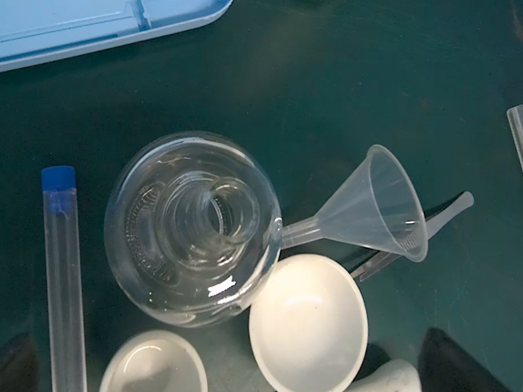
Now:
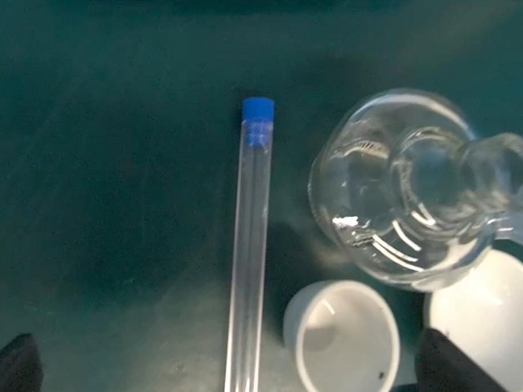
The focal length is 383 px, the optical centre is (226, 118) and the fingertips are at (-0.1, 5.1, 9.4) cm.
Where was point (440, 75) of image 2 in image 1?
[249, 98]
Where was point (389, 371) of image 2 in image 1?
out of view
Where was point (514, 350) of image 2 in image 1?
[336, 342]
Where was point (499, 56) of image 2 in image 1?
[304, 67]
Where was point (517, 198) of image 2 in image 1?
[234, 237]
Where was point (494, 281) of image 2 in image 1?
[312, 282]
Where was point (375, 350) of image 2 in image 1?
[190, 389]
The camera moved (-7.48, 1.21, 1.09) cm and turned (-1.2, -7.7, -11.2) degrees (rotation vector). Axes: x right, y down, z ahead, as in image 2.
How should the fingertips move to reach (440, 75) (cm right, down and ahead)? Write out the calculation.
Match in image 1: (249, 98)
Lens distortion: small
With the camera's turn undone = (249, 98) rotated by (1.2, 7.7, 11.2) degrees = (305, 100)
Shift in x = 305 − 440 = -135 px
Pixels from centre = 305 − 226 = 79 px
Depth = (focal length × move right − pixels from centre × move ahead) / shift = (383 × (-7.48) − 79 × 1.09) / (-135) = (-2864.84 − 86.11) / (-135) = -2950.95 / (-135) = 21.9 cm
Right of the camera ≈ 12.3 cm
Down from the camera ≈ -2.3 cm
Offset = (right, down, depth) − fingertips = (12.3, -2.3, 21.9) − (-0.1, 5.1, 9.4) = (12.4, -7.4, 12.5) cm
Between the fingers? no
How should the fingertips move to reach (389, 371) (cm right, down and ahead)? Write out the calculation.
Match in image 1: out of view, so can't triangulate
Estimated depth ≈ 14.7 cm
Right of the camera ≈ 6.3 cm
Down from the camera ≈ 9.0 cm
Offset = (right, down, depth) − fingertips = (6.3, 9.0, 14.7) − (-0.1, 5.1, 9.4) = (6.4, 3.9, 5.3) cm
Between the fingers? no
